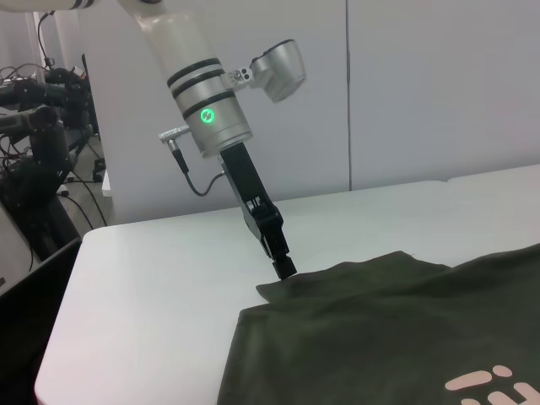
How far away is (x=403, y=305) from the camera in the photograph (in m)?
0.499

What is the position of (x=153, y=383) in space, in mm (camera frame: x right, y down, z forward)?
(-101, 148, 426)

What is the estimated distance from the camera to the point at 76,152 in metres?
1.694

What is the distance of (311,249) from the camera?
653 millimetres

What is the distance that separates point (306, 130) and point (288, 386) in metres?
0.524

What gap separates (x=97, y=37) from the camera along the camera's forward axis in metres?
0.752

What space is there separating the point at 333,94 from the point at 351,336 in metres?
0.485

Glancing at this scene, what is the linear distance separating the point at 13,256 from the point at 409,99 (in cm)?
136.4

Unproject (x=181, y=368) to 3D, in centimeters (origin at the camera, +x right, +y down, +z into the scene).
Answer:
(-8.0, 14.1, 44.2)

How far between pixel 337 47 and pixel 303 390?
581 millimetres

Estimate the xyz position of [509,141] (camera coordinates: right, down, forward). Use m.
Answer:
(0.420, -0.113, 0.925)

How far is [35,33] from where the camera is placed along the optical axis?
3.027 metres

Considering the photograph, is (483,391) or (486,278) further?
(486,278)

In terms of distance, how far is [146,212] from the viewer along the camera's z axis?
850mm

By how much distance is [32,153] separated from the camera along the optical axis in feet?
4.817

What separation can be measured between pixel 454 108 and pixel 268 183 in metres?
0.345

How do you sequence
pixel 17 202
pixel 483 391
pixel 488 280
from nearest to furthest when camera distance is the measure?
pixel 483 391
pixel 488 280
pixel 17 202

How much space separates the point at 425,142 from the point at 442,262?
1.187 feet

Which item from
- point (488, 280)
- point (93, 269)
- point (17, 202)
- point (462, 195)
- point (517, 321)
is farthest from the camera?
point (17, 202)

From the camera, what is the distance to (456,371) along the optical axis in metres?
0.402

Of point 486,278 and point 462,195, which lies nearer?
point 486,278

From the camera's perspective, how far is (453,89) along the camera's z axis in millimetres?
876

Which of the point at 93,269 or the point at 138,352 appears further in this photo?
the point at 93,269
